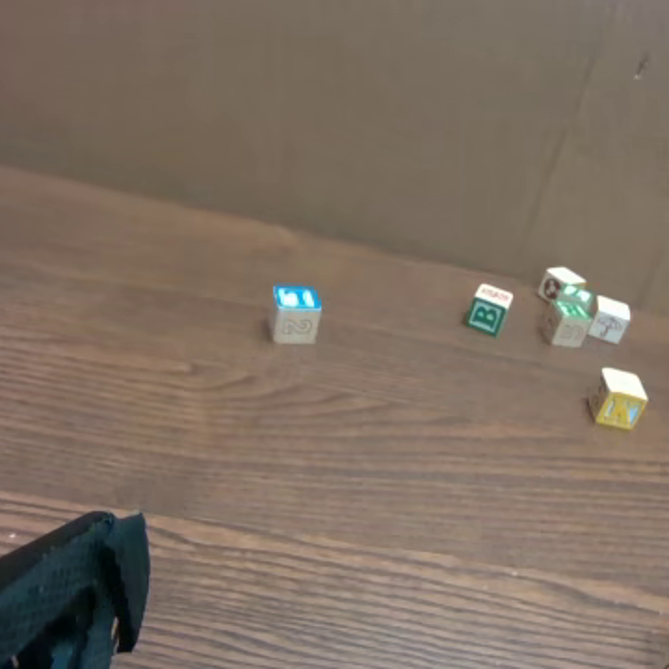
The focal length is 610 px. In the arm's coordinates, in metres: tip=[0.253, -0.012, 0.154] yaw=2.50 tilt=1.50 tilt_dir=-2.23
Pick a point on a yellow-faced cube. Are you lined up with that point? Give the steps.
Yellow-faced cube: at (617, 402)
Going straight down, the gripper lands: below the picture
Offset right in the picture ≈ 0.181 m
Offset up in the picture ≈ 0.289 m
Picture right, in the arm's axes = (cos(yaw), sin(yaw)) = (cos(2.50), sin(2.50)) = (-0.801, 0.598)
Picture up, in the arm's axes = (-sin(yaw), cos(yaw)) = (-0.598, -0.801)
Move = offset right × picture right + offset up × picture up = 0.181 × (-0.801, 0.598) + 0.289 × (-0.598, -0.801) = (-0.318, -0.123) m
Target = tip + move = (0.253, -0.012) + (-0.318, -0.123) = (-0.065, -0.135) m
Length of the move = √((-0.318)² + (-0.123)²) = 0.341 m
Lined up (within 0.02 m)? 0.341 ≥ 0.02, so no
